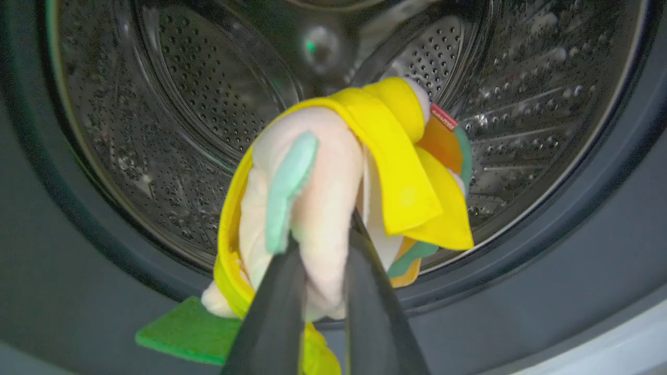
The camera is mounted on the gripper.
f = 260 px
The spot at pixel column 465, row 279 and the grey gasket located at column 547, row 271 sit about 6 centimeters from each other.
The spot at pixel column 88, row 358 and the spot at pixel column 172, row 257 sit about 7 centimeters from each other.
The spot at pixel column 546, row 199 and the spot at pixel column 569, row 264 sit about 5 centimeters from each other.
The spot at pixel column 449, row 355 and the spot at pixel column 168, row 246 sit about 21 centimeters from each other.
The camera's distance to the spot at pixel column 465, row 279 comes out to 21 centimeters.
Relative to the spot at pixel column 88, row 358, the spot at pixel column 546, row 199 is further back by 9 centimeters.
